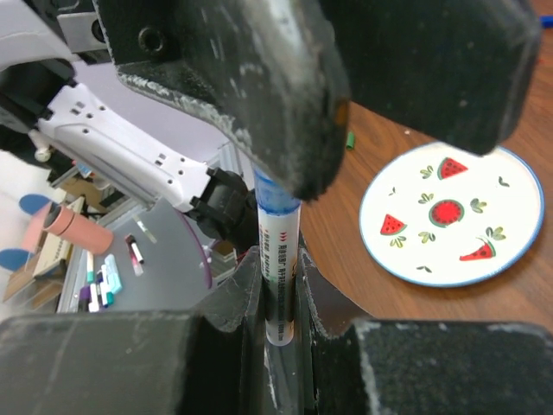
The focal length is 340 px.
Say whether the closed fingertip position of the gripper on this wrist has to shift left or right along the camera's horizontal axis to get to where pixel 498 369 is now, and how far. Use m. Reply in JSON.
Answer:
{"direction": "right", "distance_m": 0.021}

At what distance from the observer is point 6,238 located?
218.2 cm

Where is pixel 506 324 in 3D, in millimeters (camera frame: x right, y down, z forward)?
(22, 11, 34)

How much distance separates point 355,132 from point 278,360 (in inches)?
15.21

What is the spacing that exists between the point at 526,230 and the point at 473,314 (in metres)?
0.105

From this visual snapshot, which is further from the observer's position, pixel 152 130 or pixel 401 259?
pixel 152 130

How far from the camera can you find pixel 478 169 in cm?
42.4

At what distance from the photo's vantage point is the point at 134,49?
0.082 m

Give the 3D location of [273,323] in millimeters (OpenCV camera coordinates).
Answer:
(-4, 41, 126)

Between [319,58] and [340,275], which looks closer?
[319,58]

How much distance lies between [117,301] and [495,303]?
2.148 ft

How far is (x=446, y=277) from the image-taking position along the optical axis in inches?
14.80

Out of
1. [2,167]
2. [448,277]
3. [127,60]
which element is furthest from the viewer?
[2,167]

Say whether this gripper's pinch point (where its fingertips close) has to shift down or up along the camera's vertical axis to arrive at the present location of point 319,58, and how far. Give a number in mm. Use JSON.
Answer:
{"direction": "up", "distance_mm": 31}

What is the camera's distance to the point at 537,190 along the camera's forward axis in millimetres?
364

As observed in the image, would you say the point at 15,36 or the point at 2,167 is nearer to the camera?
the point at 15,36

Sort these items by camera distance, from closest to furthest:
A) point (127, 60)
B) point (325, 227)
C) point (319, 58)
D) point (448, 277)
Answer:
point (319, 58) < point (127, 60) < point (448, 277) < point (325, 227)

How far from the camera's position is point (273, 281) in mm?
111

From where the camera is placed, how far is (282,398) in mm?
410

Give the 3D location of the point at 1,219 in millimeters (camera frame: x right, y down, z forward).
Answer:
(-1858, 41, 2211)

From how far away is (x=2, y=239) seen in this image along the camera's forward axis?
215.4cm

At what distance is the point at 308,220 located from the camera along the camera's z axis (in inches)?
21.39

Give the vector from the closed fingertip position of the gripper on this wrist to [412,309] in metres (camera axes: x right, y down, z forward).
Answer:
(0.150, 0.093, 0.240)

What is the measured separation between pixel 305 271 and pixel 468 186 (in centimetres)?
38.6

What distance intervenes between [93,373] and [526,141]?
20.29 inches

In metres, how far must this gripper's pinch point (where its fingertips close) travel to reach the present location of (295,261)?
0.040

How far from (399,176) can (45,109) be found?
441 millimetres
